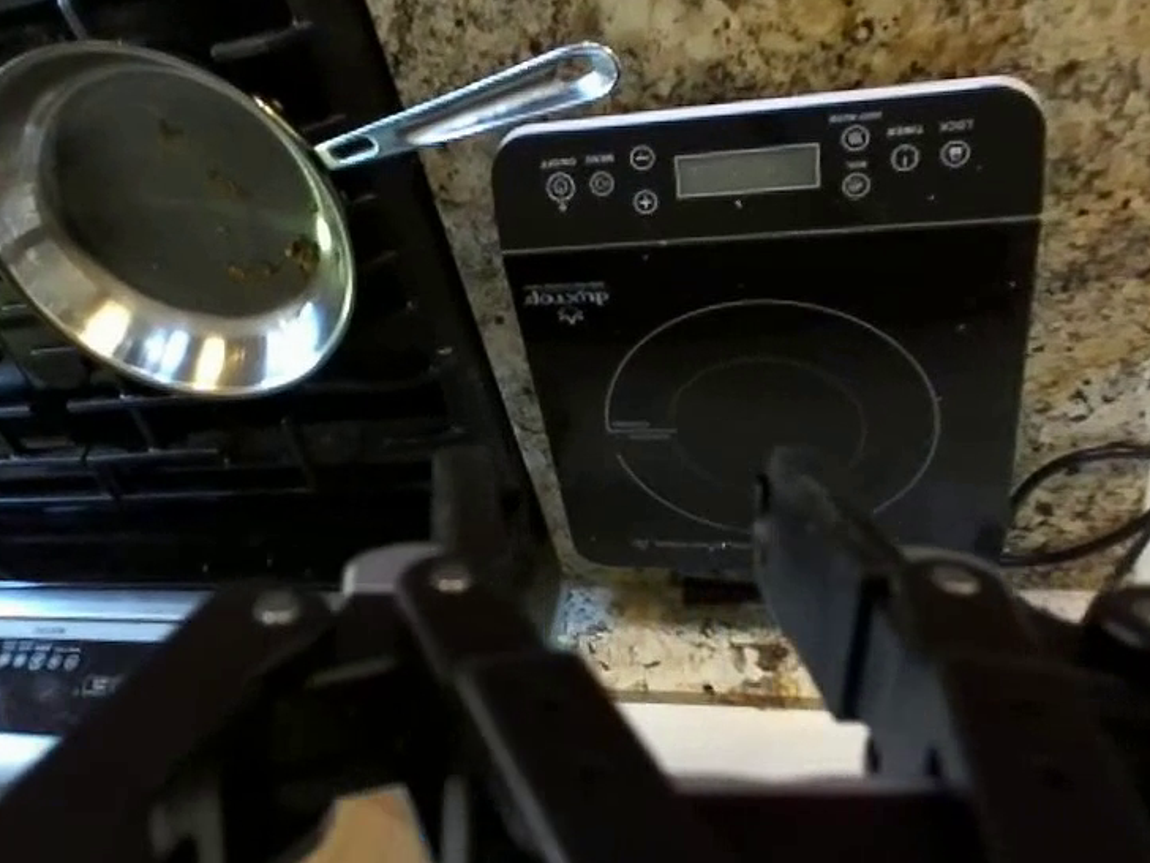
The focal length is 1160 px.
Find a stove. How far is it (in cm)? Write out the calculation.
Pixel: (773, 248)
Opposite edges: (531, 364), (1028, 312)
Size in pixels = √((1028 − 531)² + (364 − 312)²) = 500 px
Real size ≈ 28.7 cm
Distance = focal length × real size / size in pixels = 1160 × 28.7 / 500 = 66.6 cm
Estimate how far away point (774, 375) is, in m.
0.71
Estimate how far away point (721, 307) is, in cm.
68.9
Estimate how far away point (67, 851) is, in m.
0.09
